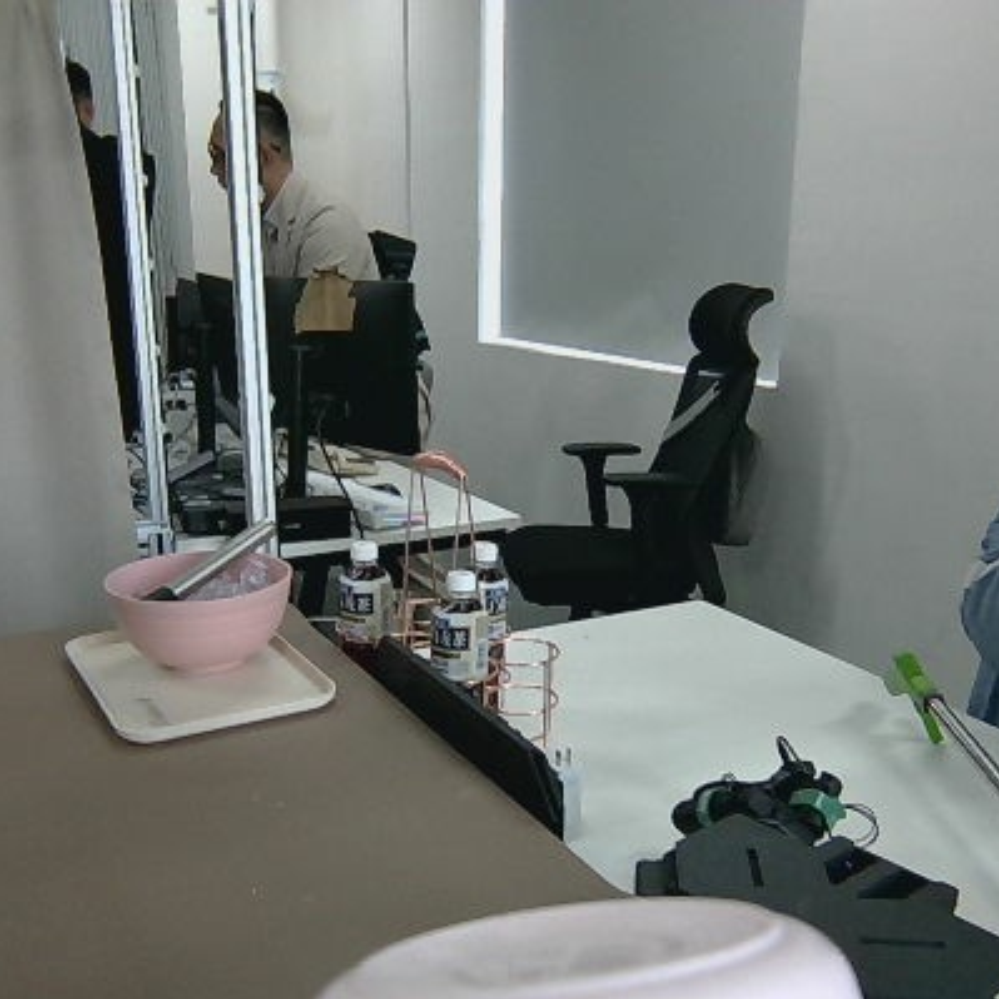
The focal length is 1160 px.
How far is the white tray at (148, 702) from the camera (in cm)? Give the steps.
Real span: about 25.4 cm
Opposite edges: (88, 686), (333, 690)
Apparent span = sqrt((333 - 88)^2 + (690 - 686)^2) = 245 px
Distance = focal length * real span / apparent span = 1160 * 25.4 / 245 = 120.3 cm
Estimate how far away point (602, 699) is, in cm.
145.4
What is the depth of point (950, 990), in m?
0.70
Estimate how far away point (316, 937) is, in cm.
78.9
